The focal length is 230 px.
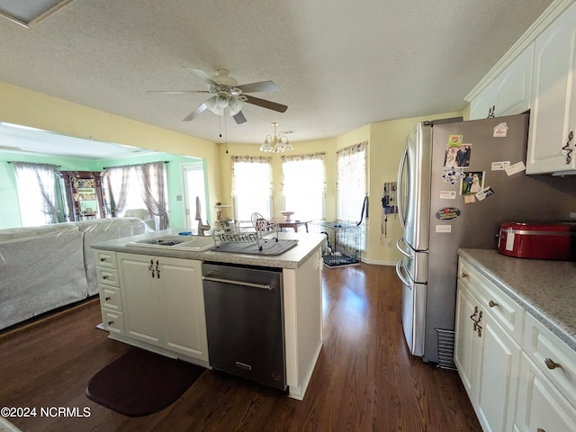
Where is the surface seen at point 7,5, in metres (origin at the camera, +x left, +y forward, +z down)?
(1.48, 1.19, -1.11)

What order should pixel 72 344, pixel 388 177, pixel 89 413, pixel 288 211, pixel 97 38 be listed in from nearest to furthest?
pixel 89 413
pixel 97 38
pixel 72 344
pixel 388 177
pixel 288 211

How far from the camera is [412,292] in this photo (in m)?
1.73

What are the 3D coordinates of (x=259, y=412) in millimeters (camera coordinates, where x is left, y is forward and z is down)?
(174, 1383, 1208)

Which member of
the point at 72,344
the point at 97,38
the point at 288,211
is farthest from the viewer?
the point at 288,211

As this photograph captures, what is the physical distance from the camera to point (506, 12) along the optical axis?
147 cm

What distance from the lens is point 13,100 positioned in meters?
2.29

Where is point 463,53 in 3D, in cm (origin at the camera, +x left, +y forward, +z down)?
(-148, 191, -138)

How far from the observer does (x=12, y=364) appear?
1818mm

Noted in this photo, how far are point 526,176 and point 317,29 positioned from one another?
171cm

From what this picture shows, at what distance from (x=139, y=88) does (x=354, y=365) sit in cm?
336

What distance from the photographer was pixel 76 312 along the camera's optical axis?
2635 mm

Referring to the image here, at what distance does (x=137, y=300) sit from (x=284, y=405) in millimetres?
1417

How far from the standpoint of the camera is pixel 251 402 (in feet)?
4.76

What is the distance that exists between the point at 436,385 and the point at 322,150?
423 cm

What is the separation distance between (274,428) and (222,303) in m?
0.76

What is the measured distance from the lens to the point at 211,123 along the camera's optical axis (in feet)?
11.9

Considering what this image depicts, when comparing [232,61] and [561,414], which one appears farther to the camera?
[232,61]

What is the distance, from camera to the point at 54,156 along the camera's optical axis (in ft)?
19.1

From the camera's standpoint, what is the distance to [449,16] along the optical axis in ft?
4.97

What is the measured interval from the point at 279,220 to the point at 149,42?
11.0ft

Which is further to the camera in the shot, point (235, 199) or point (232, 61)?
point (235, 199)

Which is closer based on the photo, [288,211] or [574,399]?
[574,399]
